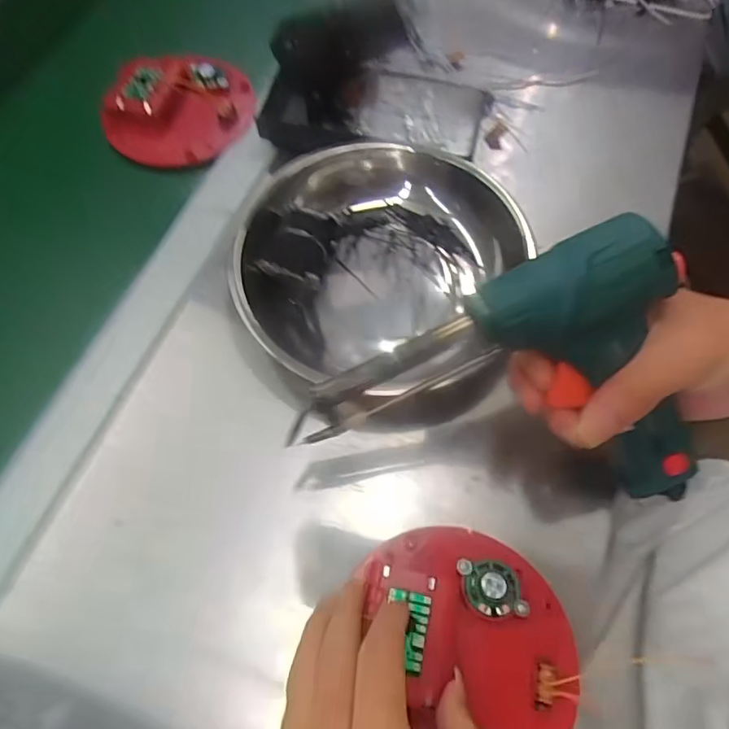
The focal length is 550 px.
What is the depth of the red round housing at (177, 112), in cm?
44.7
